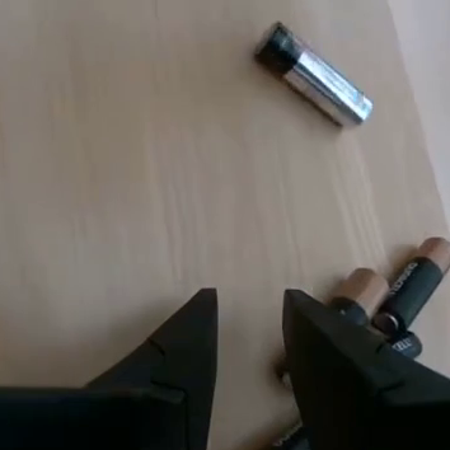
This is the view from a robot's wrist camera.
From this vantage point, how far off is the battery at x=285, y=56 in cm? No need to be exact. 15 cm.
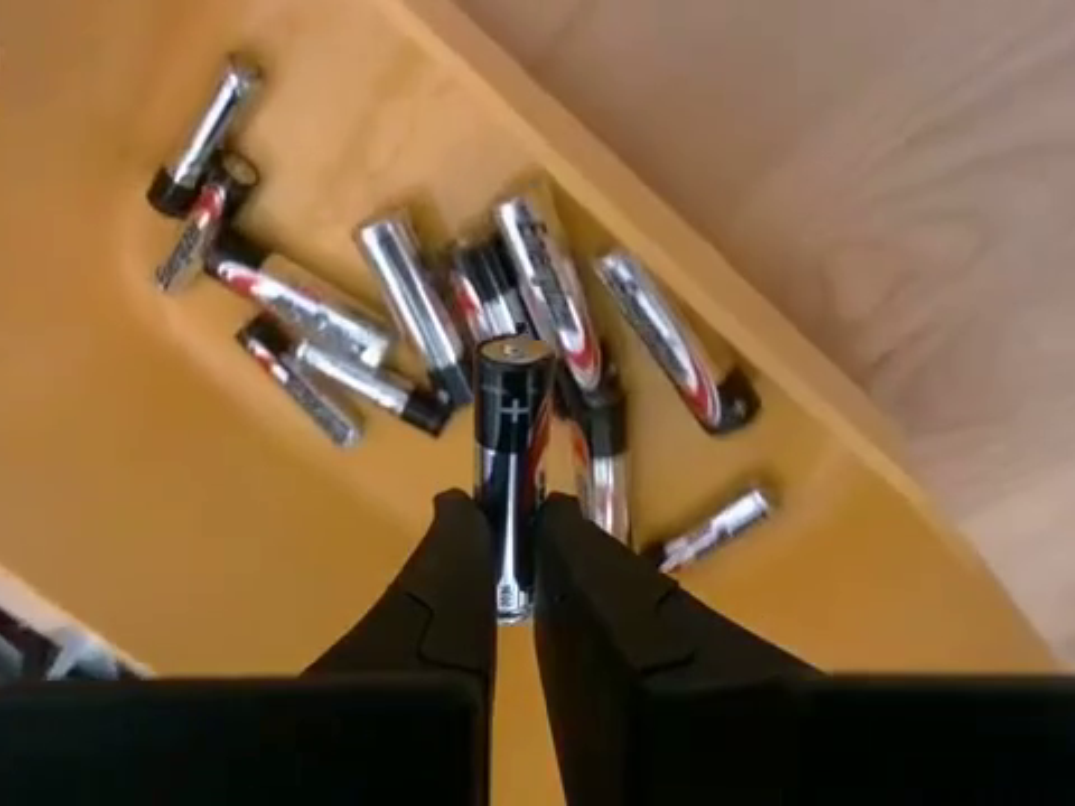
From this vantage point, how far off is the battery at x=516, y=361 in cm? No need to be exact. 10 cm.
